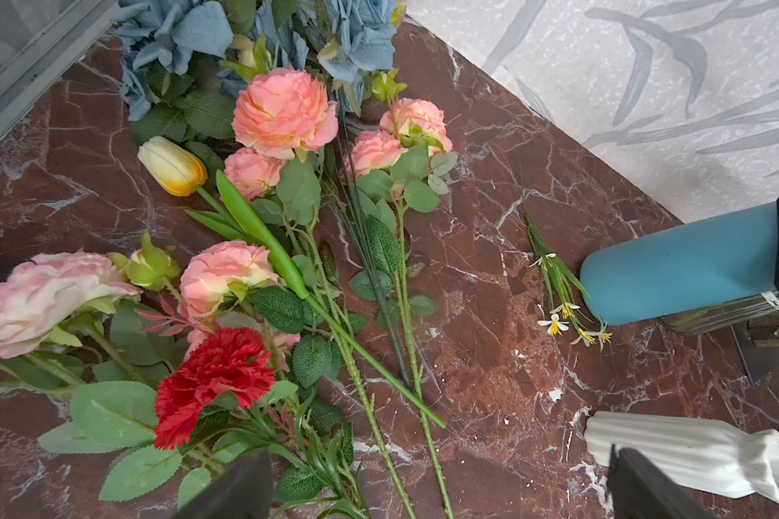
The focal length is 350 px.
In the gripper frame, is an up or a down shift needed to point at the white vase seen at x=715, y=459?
down
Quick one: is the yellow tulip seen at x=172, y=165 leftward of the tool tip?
Yes
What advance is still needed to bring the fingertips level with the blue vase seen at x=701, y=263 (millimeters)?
255
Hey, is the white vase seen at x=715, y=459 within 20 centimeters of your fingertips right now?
No
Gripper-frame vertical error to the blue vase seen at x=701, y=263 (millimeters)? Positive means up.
-66
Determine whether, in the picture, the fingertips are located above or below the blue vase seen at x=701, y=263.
Below
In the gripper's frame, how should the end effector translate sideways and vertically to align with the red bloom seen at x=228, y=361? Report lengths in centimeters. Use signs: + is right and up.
[-12.7, -5.3]
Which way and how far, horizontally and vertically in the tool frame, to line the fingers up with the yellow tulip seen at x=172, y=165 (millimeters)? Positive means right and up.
[-202, 34]
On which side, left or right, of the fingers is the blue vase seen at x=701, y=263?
right
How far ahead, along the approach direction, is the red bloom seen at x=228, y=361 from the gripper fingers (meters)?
0.103
